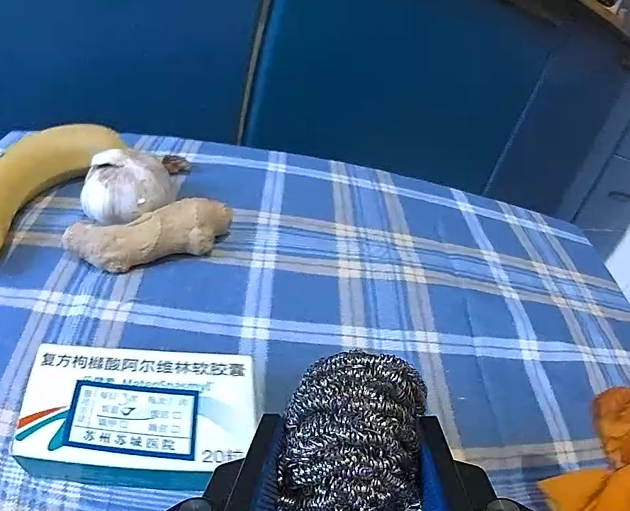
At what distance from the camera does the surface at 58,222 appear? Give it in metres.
0.234 metres

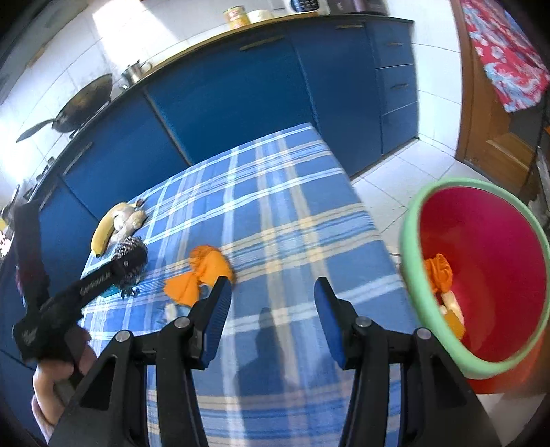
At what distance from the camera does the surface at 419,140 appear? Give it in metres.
1.035 metres

